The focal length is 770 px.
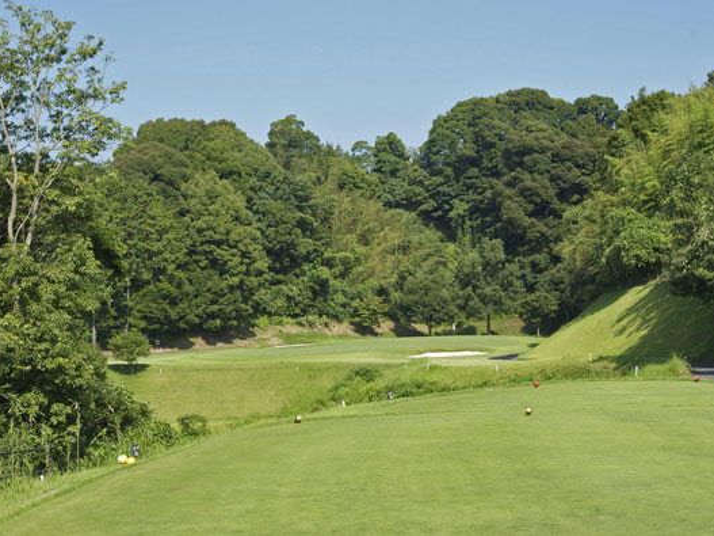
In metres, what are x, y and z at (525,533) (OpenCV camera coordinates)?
(1.52, 2.41, 7.01)

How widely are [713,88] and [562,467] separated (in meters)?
62.0

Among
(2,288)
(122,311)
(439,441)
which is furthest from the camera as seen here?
(122,311)

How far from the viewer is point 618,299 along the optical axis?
48.9 metres

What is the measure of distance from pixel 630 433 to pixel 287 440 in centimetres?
632

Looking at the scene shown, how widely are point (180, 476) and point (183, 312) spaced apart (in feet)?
211

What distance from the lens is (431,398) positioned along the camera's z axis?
22.9m

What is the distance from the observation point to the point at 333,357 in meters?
52.5

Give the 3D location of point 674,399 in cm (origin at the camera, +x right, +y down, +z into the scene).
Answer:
(747, 310, 1823)

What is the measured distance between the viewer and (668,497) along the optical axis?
816 centimetres

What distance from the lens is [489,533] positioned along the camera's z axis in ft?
23.2

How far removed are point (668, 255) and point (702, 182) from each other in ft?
36.5

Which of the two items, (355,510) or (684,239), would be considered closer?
(355,510)

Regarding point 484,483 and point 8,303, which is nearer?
point 484,483

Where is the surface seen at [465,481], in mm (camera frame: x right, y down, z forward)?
(1350, 2650, 9618)

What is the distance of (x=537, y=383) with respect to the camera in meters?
23.4

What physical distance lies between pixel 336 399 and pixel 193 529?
2510 cm

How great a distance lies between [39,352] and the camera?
22.0 meters

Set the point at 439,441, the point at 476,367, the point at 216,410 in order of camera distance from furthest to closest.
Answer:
the point at 216,410 > the point at 476,367 > the point at 439,441

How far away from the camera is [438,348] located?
59.7 m

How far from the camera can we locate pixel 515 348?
58482 millimetres

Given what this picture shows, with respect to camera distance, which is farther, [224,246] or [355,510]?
[224,246]

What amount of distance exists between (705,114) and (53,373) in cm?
3908
